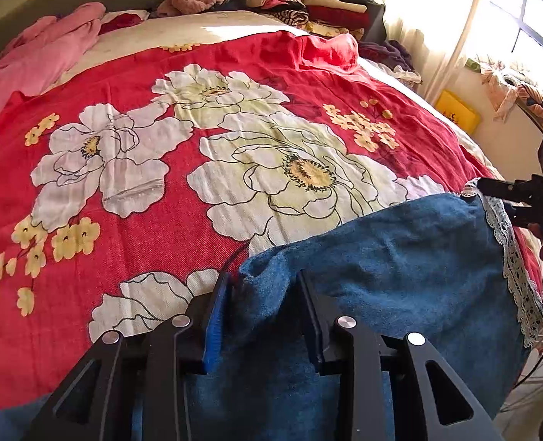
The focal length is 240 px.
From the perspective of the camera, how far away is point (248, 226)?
0.468 feet

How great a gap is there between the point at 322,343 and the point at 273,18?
1.614 m

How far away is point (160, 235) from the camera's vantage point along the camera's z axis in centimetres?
13.0

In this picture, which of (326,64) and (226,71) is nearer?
(226,71)

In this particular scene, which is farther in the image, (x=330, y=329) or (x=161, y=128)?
(x=161, y=128)

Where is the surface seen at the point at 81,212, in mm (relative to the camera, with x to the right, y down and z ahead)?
(-133, -6, 126)

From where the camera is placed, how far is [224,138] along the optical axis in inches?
7.29

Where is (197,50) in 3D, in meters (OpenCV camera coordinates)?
(-0.106, -0.251, 0.268)

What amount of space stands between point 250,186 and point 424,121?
28.7 cm

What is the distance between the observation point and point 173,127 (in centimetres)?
18.3

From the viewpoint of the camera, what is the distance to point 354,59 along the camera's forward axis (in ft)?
1.230

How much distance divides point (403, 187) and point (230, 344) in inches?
7.37

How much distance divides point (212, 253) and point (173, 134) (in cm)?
11.5

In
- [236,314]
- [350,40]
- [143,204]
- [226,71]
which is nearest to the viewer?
[236,314]

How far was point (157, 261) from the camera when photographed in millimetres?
121

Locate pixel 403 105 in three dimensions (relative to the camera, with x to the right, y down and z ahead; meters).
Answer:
(0.201, -0.173, 0.286)

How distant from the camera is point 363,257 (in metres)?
0.121

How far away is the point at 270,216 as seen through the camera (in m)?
0.150

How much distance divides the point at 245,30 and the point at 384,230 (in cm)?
79.7

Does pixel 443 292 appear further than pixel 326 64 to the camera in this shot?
No

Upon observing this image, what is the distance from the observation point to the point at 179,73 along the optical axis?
24.3 centimetres

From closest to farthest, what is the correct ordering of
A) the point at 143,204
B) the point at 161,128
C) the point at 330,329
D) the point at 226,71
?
the point at 330,329 → the point at 143,204 → the point at 161,128 → the point at 226,71

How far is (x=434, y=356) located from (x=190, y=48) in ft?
1.486
